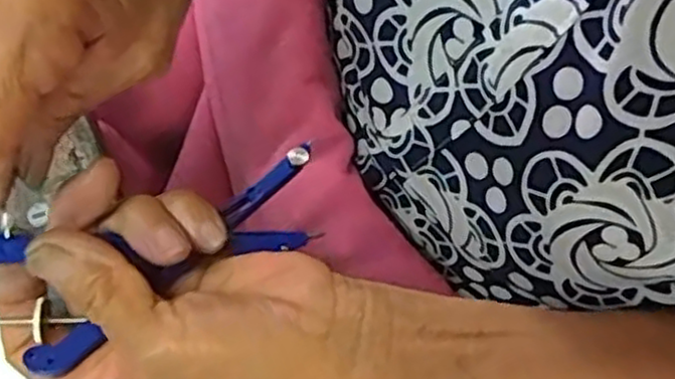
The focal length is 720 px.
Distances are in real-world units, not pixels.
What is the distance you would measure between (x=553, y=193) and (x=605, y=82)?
0.160 feet

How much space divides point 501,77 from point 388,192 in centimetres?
10.5

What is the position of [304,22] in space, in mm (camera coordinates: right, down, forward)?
(-17, -80, 351)

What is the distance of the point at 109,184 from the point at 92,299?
1.37 inches

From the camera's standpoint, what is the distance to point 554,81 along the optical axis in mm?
244

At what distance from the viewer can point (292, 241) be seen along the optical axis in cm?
24.1

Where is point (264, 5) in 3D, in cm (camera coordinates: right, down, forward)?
(-3.6, -8.9, 35.0)

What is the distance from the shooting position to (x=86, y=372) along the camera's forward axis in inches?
8.27

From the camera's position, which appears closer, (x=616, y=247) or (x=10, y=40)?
(x=10, y=40)

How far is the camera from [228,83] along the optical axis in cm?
34.8

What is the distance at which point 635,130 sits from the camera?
23.2 cm

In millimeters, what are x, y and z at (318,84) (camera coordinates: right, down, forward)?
(-10, -49, 342)

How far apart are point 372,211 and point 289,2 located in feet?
0.36

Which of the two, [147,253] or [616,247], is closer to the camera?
[147,253]

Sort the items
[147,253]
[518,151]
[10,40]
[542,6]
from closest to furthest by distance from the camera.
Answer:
[10,40], [147,253], [542,6], [518,151]

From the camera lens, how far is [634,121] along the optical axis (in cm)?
23.0

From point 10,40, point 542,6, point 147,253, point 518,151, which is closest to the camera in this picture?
point 10,40

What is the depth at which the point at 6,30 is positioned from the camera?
0.553 ft

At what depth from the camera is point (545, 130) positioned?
0.25m

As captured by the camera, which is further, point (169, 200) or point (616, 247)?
point (616, 247)

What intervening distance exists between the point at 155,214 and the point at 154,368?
4.9 cm

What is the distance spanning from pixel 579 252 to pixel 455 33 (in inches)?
3.63

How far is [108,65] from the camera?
0.20 meters
